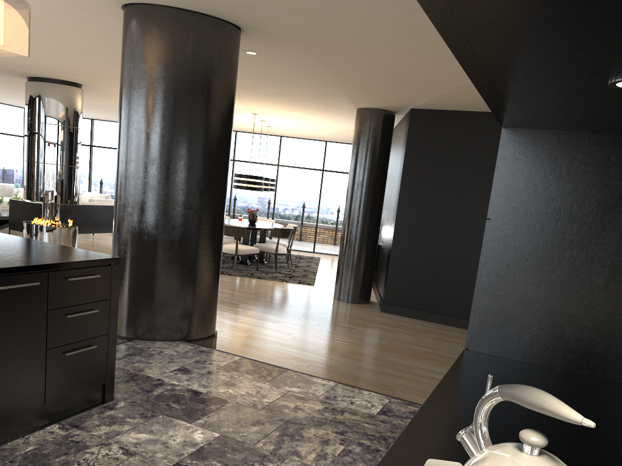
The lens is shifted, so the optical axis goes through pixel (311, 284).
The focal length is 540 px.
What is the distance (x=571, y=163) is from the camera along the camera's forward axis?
1804 millimetres

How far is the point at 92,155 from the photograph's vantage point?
14517 millimetres

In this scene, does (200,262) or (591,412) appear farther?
(200,262)

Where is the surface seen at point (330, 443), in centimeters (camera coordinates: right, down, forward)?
(11, 86, 290)

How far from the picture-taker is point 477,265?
269 inches

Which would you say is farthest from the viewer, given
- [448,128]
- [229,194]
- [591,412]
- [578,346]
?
[229,194]

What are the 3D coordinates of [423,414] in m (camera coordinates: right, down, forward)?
(0.28, 0.33, 1.36)

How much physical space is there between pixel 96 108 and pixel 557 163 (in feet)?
38.1

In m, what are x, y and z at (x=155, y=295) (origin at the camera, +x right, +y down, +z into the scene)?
(-1.23, 0.09, 4.25)

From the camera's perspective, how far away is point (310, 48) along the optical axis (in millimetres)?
4595

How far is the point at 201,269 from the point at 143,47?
5.60 ft

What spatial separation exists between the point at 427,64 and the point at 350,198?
3.06 m

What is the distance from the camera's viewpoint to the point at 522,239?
74.7 inches

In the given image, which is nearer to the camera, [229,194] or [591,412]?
[591,412]

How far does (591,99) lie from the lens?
1.30 m

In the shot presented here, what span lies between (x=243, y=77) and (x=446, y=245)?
10.7ft

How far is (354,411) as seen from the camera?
3368 millimetres

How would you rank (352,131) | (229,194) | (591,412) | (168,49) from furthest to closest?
(229,194) → (352,131) → (168,49) → (591,412)

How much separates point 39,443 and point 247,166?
36.7 ft

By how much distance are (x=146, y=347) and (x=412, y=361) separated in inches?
101

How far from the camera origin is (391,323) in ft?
22.3

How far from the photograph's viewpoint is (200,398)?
3.30 metres

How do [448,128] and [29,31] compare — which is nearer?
[29,31]
